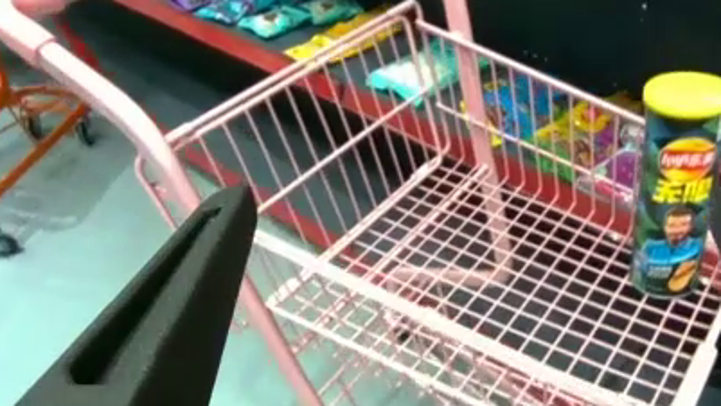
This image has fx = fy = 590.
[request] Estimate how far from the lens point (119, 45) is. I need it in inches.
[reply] 92.3
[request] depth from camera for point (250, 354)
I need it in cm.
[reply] 121.2
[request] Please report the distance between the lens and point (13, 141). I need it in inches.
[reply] 79.5
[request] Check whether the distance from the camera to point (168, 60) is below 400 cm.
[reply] Yep.
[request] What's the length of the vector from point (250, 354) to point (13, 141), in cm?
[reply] 127.9
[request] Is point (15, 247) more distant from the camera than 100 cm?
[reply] Yep.
